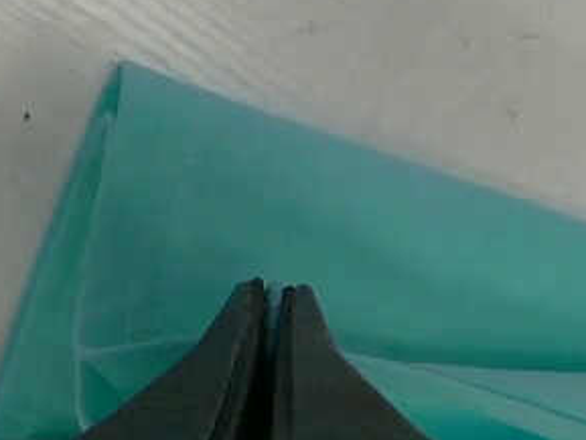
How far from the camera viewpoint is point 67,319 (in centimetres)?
20.7

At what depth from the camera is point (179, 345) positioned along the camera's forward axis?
0.21 m

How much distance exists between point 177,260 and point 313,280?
0.128 feet

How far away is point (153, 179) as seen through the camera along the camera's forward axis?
0.21m

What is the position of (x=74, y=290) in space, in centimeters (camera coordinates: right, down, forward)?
(-5.6, 1.8, 20.7)

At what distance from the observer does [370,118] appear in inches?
8.80

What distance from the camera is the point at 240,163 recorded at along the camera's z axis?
0.21 meters

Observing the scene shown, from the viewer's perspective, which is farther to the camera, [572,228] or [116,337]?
[572,228]

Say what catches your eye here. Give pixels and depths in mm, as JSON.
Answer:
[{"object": "cloth", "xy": [475, 260], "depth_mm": 238}]

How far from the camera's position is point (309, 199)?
8.66 inches

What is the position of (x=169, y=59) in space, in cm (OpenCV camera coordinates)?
(-3.2, -4.1, 20.5)

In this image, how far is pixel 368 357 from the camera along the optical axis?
234 millimetres

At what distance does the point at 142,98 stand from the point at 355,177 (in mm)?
62

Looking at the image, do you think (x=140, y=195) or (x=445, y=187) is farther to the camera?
(x=445, y=187)

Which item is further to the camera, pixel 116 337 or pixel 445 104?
pixel 445 104

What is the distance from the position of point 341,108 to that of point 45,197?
0.269 ft

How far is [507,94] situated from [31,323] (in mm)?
148

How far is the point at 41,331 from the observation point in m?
0.21
